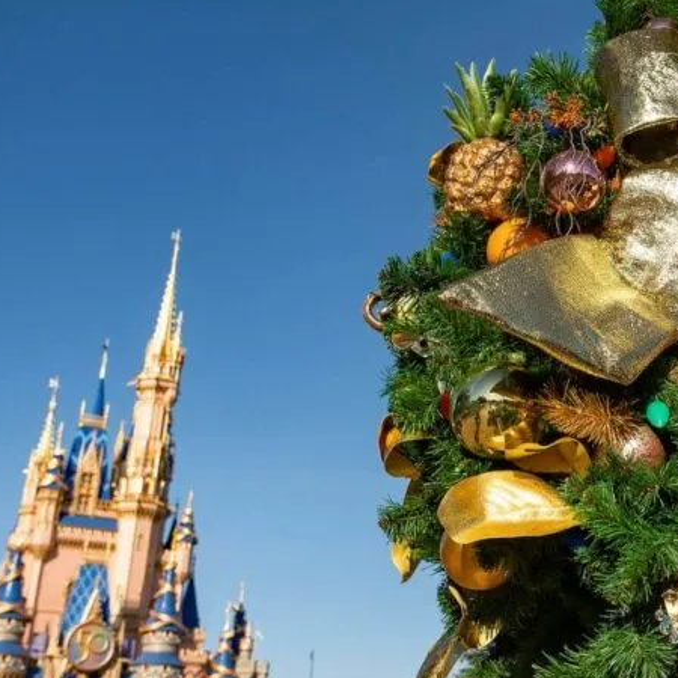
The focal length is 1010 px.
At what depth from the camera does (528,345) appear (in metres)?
2.08

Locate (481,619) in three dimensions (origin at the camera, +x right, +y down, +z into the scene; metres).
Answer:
(0.33, 0.65, 2.37)

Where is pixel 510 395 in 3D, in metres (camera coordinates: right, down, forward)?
(0.34, 0.11, 2.01)

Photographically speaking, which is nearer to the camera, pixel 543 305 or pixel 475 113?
pixel 543 305

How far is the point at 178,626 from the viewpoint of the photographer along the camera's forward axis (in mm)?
46066

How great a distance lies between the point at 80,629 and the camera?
44.5 m

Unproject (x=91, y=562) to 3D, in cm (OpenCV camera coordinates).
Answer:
(-1213, 1095, 5005)

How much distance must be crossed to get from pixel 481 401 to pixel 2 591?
151 feet

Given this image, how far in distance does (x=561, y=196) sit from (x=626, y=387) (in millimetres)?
474

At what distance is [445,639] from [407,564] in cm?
38

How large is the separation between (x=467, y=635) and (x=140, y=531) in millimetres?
49680

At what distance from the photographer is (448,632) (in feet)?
8.94

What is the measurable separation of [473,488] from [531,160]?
0.89 m

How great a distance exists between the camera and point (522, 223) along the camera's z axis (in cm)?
238

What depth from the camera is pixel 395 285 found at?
263 centimetres

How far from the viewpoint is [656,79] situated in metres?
2.35

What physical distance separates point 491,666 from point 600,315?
40.8 inches

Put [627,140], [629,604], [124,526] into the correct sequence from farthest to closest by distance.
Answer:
[124,526] > [627,140] > [629,604]

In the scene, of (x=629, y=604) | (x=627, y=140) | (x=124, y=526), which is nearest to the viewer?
(x=629, y=604)

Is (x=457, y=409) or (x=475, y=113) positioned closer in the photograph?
(x=457, y=409)

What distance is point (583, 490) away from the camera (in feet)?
6.24

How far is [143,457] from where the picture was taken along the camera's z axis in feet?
170

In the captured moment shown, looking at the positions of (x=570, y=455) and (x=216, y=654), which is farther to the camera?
(x=216, y=654)
